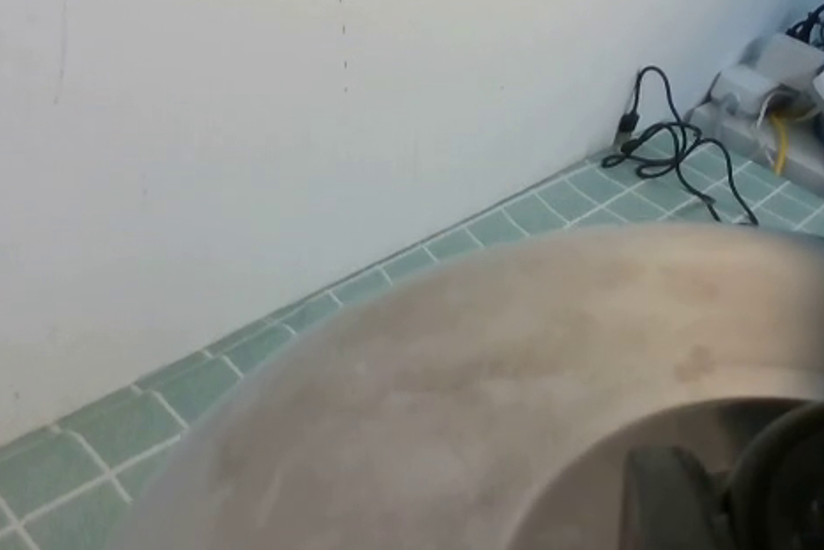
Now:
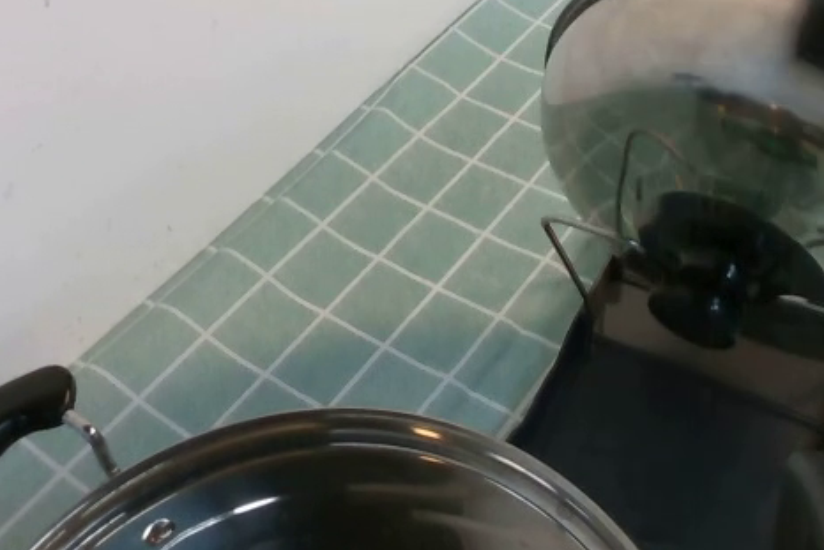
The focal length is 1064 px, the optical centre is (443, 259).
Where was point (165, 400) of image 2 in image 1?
out of view
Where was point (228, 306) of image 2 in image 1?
[54, 498]
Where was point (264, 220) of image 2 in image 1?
[125, 410]
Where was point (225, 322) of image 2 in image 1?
[45, 516]
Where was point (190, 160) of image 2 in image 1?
[67, 324]
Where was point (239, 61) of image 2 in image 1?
[156, 235]
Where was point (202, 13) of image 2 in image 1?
[134, 176]
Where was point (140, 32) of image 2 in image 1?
[62, 176]
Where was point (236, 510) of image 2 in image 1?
out of view
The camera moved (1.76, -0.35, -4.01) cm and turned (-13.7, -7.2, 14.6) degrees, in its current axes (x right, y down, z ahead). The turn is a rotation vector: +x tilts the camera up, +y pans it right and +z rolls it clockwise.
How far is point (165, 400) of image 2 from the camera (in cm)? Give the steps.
In image 1: out of view, so can't triangulate
Depth ≈ 51.8 cm
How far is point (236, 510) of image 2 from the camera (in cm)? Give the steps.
In image 1: out of view, so can't triangulate
Depth ≈ 40.0 cm
